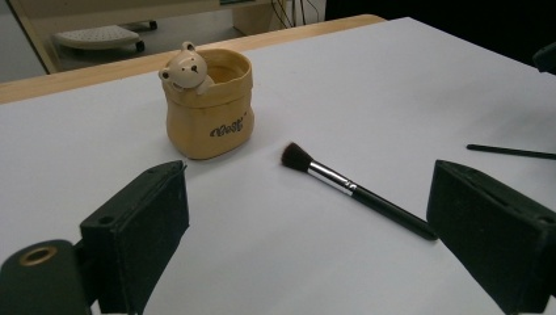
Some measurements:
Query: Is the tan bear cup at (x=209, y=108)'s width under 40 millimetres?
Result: nope
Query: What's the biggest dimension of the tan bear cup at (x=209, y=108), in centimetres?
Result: 10.4
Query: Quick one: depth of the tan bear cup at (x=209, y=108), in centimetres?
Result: 23.3
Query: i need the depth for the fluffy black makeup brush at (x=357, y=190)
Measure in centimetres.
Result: 24.6
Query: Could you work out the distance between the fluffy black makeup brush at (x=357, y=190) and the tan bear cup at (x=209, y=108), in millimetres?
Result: 143
